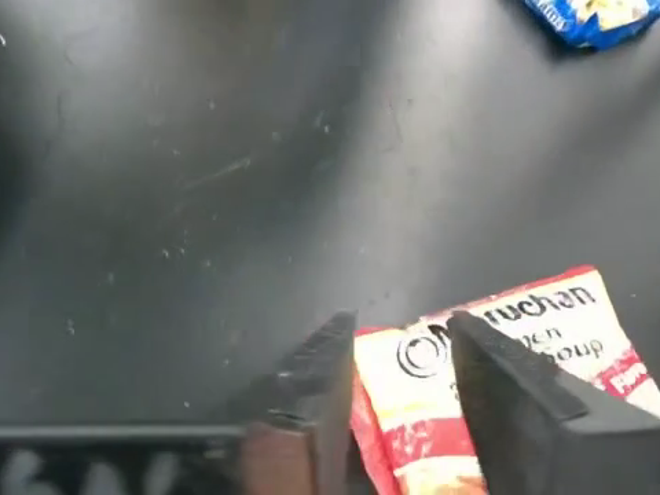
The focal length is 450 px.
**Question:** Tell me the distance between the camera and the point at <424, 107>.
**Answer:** 10.0 inches

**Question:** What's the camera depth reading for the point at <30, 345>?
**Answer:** 7.6 inches

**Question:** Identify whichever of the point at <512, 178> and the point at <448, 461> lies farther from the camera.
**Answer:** the point at <512, 178>

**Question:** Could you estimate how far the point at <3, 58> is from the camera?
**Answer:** 9.5 inches

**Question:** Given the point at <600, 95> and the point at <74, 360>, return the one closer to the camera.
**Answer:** the point at <74, 360>

